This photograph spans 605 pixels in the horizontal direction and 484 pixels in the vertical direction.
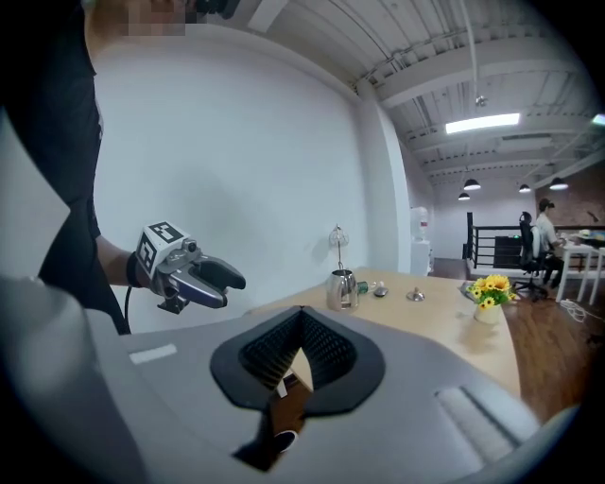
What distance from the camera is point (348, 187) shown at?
1144mm

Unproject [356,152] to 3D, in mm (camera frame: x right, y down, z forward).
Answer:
(529, -848, 1242)

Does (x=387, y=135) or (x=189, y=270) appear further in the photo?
(x=387, y=135)

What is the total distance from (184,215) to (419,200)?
14.965 ft

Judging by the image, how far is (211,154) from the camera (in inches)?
21.72

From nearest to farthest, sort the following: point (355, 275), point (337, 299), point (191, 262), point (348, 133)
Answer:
point (191, 262)
point (337, 299)
point (355, 275)
point (348, 133)

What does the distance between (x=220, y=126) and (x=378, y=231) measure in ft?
4.91

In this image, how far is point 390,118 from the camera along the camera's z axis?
1382 millimetres

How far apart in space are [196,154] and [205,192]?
19.3 cm

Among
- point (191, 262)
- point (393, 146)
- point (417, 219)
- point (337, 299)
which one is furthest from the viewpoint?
point (417, 219)

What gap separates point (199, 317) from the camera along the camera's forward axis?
20.57 inches

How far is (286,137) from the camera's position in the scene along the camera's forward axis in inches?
31.18

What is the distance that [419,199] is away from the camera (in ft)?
10.32

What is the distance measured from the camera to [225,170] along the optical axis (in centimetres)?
59.9

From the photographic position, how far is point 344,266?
1.11 meters

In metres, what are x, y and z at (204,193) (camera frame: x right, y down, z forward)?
(-0.442, -0.202, 0.550)

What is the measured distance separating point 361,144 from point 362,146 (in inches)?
0.90

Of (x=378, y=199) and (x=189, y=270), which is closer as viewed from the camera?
(x=189, y=270)

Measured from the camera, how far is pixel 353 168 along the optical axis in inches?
46.98

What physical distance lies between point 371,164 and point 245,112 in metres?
1.23

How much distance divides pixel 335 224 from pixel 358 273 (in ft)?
1.43

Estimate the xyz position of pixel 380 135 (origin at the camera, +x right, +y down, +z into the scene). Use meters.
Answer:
(0.794, -1.059, 1.179)
